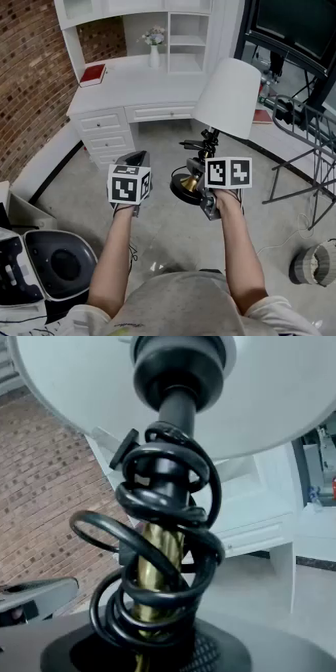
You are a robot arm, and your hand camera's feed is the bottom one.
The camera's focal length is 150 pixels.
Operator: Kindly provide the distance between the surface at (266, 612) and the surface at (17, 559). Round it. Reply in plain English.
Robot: Roughly 75 inches.
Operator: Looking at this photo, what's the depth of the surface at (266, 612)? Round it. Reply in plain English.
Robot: The depth is 31 inches.
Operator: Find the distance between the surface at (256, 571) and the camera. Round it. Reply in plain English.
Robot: 45 inches from the camera.
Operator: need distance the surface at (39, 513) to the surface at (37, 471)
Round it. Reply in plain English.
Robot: The distance is about 14 inches.
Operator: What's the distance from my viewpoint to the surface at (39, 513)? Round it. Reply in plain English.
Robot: It's about 41 inches away.
